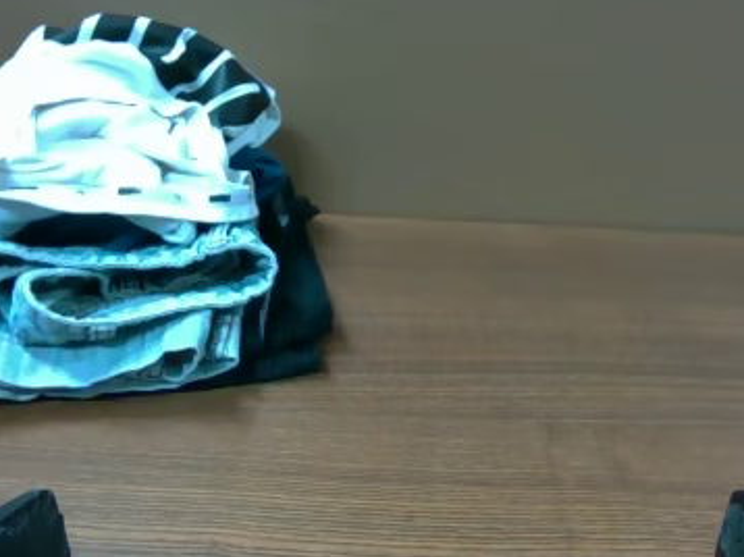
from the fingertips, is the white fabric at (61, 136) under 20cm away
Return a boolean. false
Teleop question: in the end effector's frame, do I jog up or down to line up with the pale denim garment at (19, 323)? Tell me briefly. Go down.
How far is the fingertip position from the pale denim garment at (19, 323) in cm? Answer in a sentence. The separation between the fingertips and the pale denim garment at (19, 323) measures 32.3cm.
